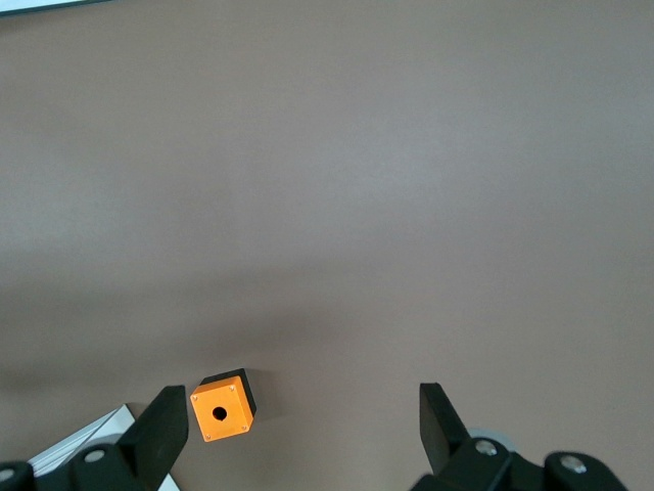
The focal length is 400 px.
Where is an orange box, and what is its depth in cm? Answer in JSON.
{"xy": [223, 401], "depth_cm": 59.2}
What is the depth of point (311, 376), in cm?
64.9
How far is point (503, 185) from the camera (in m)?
0.610
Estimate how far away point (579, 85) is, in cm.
59.1
